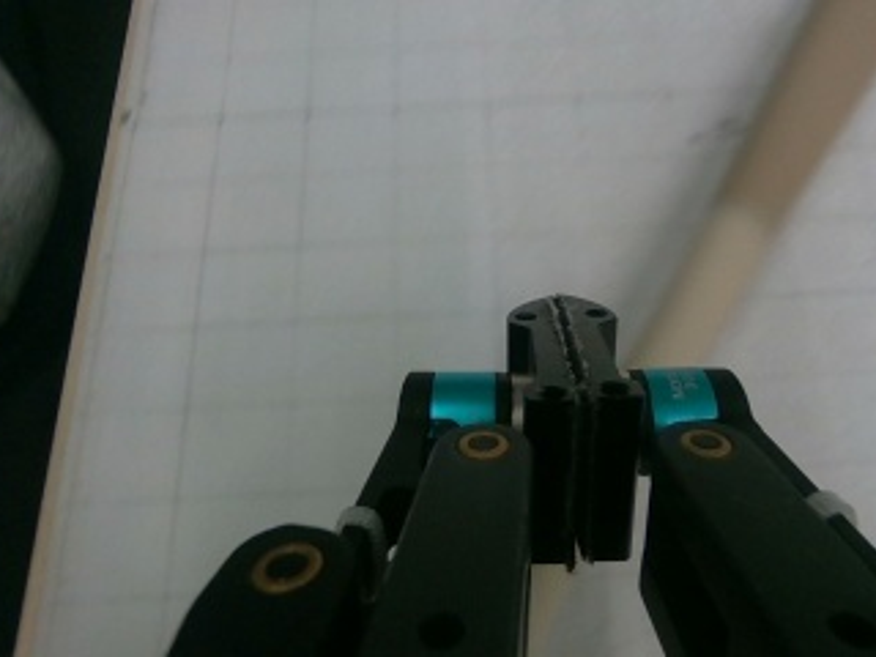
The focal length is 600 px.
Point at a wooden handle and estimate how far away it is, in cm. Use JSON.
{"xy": [762, 206], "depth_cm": 14.8}
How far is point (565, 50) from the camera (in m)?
0.163
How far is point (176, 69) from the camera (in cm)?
16.4
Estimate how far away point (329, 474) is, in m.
0.130
